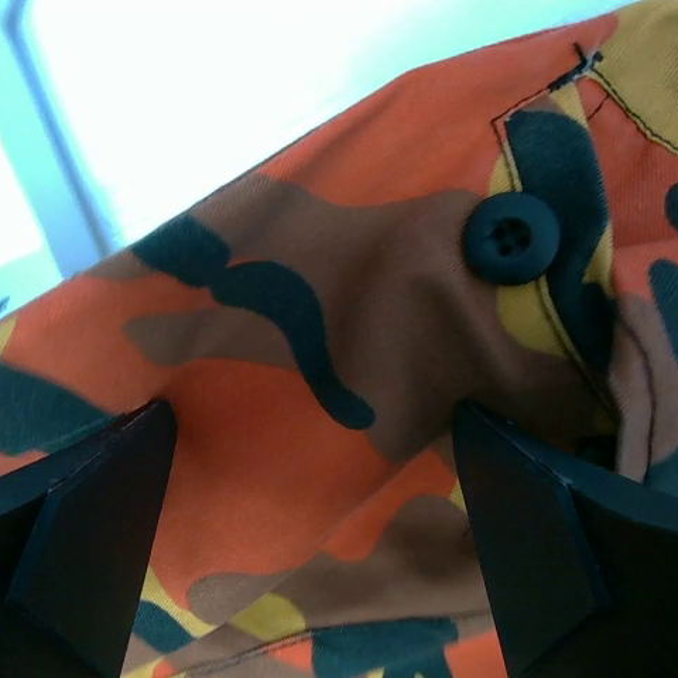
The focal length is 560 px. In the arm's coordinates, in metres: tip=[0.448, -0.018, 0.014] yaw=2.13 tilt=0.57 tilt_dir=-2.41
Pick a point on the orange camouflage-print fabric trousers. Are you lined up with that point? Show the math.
Orange camouflage-print fabric trousers: pixel (312, 324)
Where the gripper would land: (310, 414)
Gap right in the picture ≈ 0.002 m
Gap up in the picture ≈ 0.027 m
Picture right, in the arm's axes = (cos(yaw), sin(yaw)) = (cos(2.13), sin(2.13)) = (-0.531, 0.848)
Picture up, in the arm's axes = (-sin(yaw), cos(yaw)) = (-0.848, -0.531)
Move = gap right × picture right + gap up × picture up = 0.002 × (-0.531, 0.848) + 0.027 × (-0.848, -0.531) = (-0.024, -0.013) m
New position = tip + move = (0.448, -0.018) + (-0.024, -0.013) = (0.424, -0.031) m
Distance to move = √((-0.024)² + (-0.013)²) = 0.027 m
Lined up (within 0.02 m)? 0.027 ≥ 0.02, so no
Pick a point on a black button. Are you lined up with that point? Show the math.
Black button: pixel (510, 233)
Where the gripper would land: (310, 414)
Gap right in the picture ≈ 0.046 m
Gap up in the picture ≈ 0.049 m
Picture right, in the arm's axes = (cos(yaw), sin(yaw)) = (cos(2.13), sin(2.13)) = (-0.531, 0.848)
Picture up, in the arm's axes = (-sin(yaw), cos(yaw)) = (-0.848, -0.531)
Move = gap right × picture right + gap up × picture up = 0.046 × (-0.531, 0.848) + 0.049 × (-0.848, -0.531) = (-0.066, 0.013) m
New position = tip + move = (0.448, -0.018) + (-0.066, 0.013) = (0.382, -0.005) m
Distance to move = √((-0.066)² + 0.013²) = 0.067 m
Lined up (within 0.02 m)? 0.067 ≥ 0.02, so no
